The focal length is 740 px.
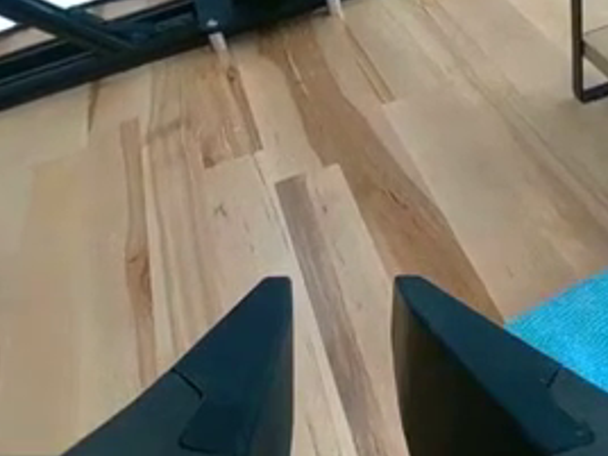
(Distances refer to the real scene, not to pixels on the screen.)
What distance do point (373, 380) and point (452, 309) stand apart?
0.905ft

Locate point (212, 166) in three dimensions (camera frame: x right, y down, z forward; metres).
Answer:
(-0.066, -0.044, 0.522)

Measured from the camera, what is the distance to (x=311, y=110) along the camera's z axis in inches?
21.42

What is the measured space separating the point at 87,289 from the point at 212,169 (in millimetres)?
123

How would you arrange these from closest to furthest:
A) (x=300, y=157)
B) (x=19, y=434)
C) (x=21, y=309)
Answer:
(x=19, y=434)
(x=21, y=309)
(x=300, y=157)

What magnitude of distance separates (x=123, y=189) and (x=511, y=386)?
0.480 meters

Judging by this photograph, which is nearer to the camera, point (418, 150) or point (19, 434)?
point (19, 434)

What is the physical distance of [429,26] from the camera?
1.957 ft

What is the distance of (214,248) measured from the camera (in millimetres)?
459

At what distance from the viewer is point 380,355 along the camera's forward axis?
1.221 feet

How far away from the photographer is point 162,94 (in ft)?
2.015

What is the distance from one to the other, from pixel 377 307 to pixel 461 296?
0.144 feet

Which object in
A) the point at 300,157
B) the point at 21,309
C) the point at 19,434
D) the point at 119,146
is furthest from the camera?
the point at 119,146

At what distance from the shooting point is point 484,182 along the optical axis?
44.7cm

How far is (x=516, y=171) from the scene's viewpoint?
0.448 m

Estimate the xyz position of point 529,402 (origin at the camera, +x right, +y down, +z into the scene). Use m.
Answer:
(0.021, 0.016, 0.069)

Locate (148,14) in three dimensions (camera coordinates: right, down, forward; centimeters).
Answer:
(-14.9, -20.5, 69.0)

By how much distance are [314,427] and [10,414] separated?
171mm

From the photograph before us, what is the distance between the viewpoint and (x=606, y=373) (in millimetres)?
319

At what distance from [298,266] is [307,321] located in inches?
1.67

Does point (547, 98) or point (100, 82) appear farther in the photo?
point (100, 82)

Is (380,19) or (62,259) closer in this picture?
(62,259)

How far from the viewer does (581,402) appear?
2.75 inches
